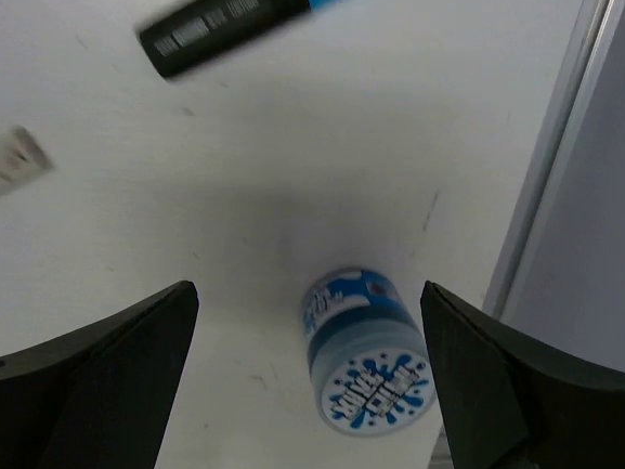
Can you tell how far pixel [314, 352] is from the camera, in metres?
0.216 metres.
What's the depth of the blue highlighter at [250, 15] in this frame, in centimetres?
18.0 centimetres.
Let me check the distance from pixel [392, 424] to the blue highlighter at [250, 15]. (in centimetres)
20.6 centimetres.
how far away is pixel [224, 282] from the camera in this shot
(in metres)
0.248 metres.
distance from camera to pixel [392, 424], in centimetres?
21.7 centimetres.
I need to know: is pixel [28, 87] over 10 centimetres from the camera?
Yes.
